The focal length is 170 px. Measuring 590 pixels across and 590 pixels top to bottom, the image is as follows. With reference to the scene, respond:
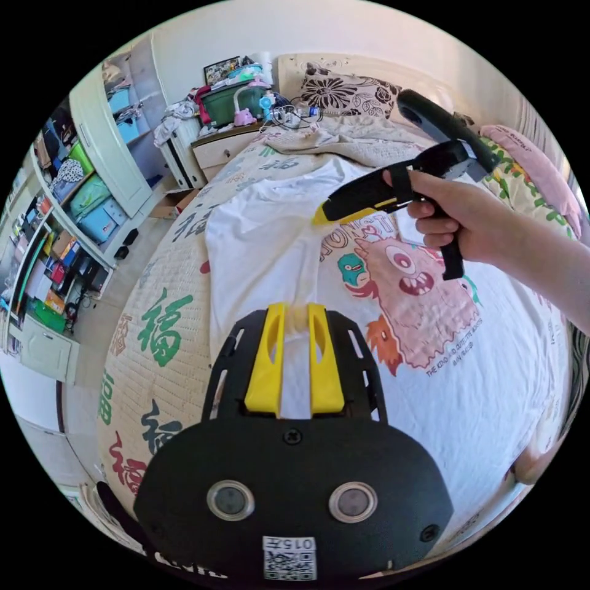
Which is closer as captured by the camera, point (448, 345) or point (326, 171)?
point (448, 345)

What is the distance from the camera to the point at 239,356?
0.261 feet

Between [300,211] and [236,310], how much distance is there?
0.189 meters

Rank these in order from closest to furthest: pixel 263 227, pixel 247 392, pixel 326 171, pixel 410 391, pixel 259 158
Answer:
pixel 247 392, pixel 410 391, pixel 263 227, pixel 326 171, pixel 259 158

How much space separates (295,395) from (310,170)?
1.513 feet

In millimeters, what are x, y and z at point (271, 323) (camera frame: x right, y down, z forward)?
(-15, 14, 101)

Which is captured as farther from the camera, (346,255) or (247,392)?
(346,255)

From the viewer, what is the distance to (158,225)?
115.9 centimetres

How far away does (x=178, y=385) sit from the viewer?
159 mm

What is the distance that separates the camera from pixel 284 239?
0.765 feet

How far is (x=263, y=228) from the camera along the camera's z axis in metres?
0.252

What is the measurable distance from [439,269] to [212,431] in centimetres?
29.4

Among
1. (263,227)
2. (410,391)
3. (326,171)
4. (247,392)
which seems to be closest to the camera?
(247,392)

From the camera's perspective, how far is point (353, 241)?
228 mm

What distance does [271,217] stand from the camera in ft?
0.873

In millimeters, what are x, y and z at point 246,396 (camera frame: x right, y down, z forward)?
(-21, 40, 62)

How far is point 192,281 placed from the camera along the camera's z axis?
229 mm

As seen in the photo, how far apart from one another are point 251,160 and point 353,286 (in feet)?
1.804

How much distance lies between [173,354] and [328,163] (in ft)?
1.567

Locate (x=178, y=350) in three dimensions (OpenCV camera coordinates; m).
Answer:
(-0.149, 0.063, 0.180)

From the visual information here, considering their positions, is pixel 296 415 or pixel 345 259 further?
pixel 345 259

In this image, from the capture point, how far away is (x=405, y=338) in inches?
6.32

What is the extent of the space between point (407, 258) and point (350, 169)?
27.0 centimetres
